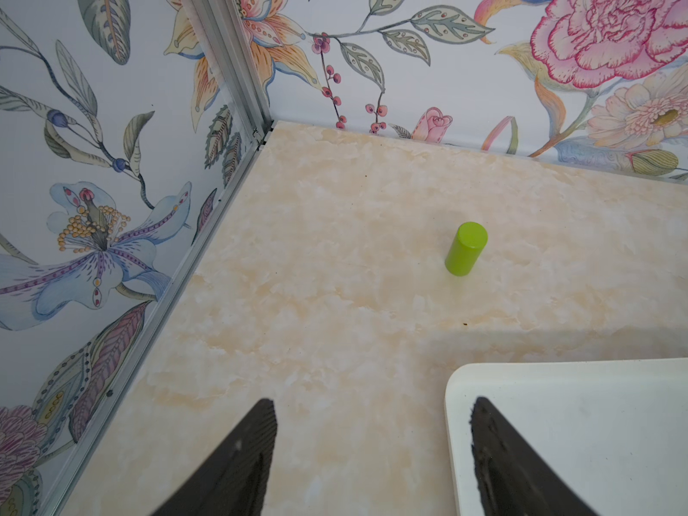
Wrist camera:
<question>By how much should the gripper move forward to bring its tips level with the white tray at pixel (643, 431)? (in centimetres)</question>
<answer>9.5 cm</answer>
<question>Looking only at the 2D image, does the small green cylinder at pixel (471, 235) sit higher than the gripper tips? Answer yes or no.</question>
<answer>yes</answer>
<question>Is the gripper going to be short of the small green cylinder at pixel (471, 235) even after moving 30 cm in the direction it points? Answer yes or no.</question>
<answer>no</answer>
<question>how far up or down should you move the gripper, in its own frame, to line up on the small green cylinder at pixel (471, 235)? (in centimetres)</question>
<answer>down 2.5 cm</answer>
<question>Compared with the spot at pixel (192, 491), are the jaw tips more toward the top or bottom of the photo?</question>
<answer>top</answer>
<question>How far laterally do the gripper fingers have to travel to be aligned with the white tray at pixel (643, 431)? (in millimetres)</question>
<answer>right 232 mm</answer>
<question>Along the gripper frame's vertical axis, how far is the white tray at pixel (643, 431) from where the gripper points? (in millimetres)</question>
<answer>down 154 mm</answer>
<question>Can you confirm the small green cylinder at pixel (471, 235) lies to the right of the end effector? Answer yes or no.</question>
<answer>yes</answer>
